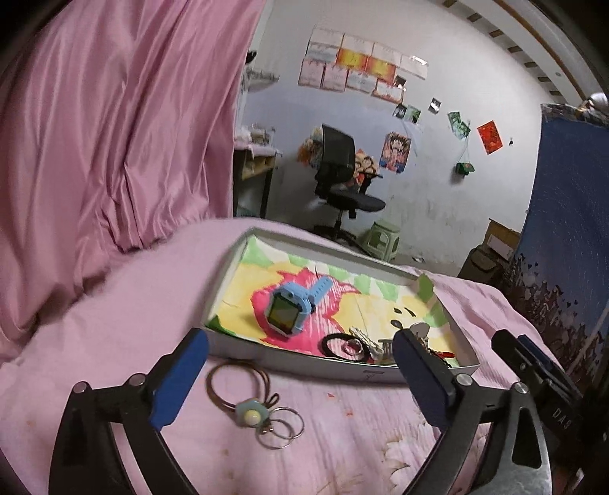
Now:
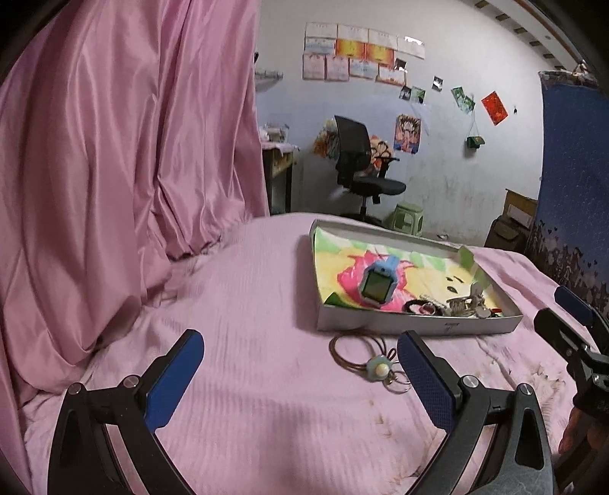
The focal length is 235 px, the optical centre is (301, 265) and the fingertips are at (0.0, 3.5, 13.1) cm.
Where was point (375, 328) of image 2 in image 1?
[267, 363]
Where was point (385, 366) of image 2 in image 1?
[256, 414]
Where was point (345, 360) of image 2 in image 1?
[217, 395]
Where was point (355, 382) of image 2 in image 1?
[219, 423]
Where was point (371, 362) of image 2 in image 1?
[241, 406]
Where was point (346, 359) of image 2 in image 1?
[219, 394]
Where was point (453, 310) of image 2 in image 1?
[384, 353]
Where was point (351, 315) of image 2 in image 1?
[236, 344]
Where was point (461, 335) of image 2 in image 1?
[391, 384]
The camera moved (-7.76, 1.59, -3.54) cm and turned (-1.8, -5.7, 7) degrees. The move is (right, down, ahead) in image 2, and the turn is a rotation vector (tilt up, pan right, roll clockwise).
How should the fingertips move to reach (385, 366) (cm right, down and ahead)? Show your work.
Match in image 1: (256, 414)
Lens distortion: too large to triangulate
Estimated depth ≈ 17.9 cm
Right of the camera ≈ 7.3 cm
Down from the camera ≈ 8.7 cm
From the fingertips = (right, down, depth) − fingertips = (7.3, 8.7, 17.9) − (0.0, 3.5, 13.1) = (7.3, 5.2, 4.8) cm
Would closing now pinch that exact spot? no
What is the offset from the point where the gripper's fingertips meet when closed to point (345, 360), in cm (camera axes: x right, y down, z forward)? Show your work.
Match in image 1: (217, 395)
Lens distortion: too large to triangulate
Estimated depth ≈ 19.7 cm
Right of the camera ≈ 4.0 cm
Down from the camera ≈ 8.6 cm
From the fingertips = (right, down, depth) − fingertips = (4.0, 8.6, 19.7) − (0.0, 3.5, 13.1) = (4.0, 5.1, 6.6) cm
Would closing now pinch that exact spot? no
